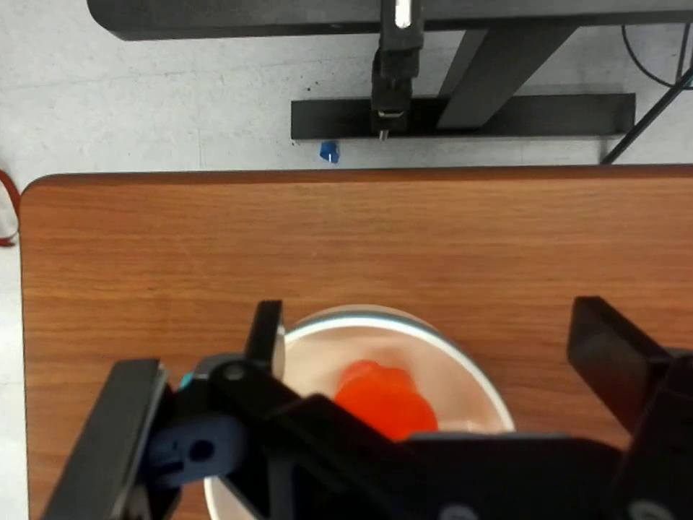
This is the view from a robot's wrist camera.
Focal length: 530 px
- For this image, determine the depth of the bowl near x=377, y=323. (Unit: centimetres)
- Maybe 20.2 centimetres.
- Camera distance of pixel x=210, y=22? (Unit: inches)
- Roughly 10.8 inches.
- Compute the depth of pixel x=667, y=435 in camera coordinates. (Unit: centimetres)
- About 8.9 centimetres.
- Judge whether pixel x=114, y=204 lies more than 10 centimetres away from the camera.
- Yes
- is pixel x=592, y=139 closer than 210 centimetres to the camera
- Yes
